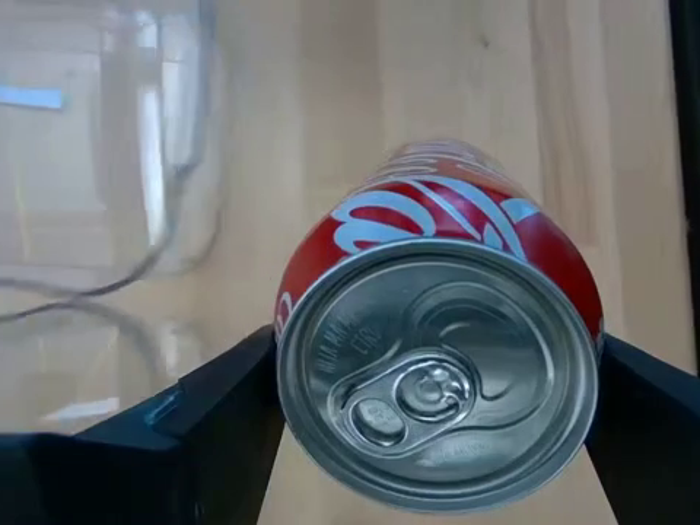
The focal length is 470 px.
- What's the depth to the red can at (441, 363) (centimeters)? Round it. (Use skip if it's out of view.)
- 8 cm
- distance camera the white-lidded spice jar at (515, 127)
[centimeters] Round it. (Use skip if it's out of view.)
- skip
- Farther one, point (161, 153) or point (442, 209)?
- point (161, 153)
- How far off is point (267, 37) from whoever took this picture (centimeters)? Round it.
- 28 cm
